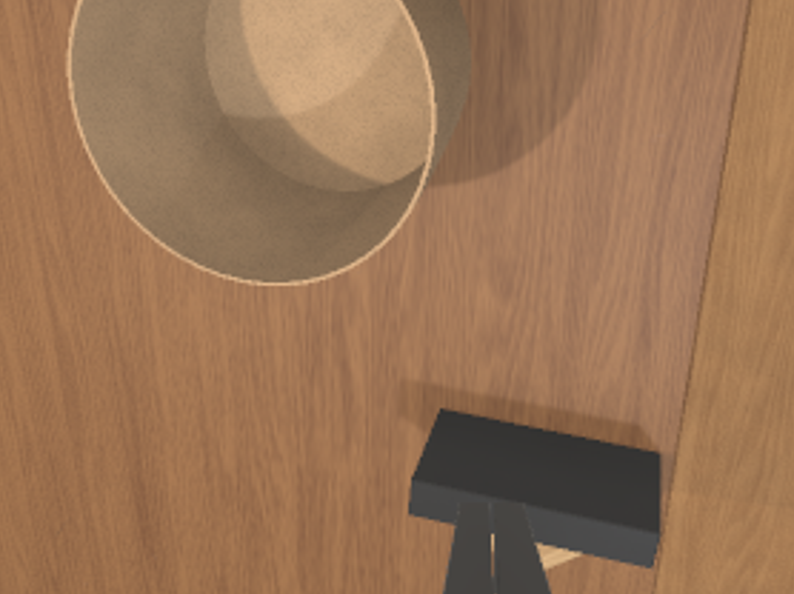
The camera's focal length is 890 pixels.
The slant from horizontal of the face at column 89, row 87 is 88°.
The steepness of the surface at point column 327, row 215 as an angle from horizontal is 86°.
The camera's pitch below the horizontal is 61°.
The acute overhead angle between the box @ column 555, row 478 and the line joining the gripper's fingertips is 7°.
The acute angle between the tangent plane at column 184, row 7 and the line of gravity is 5°.
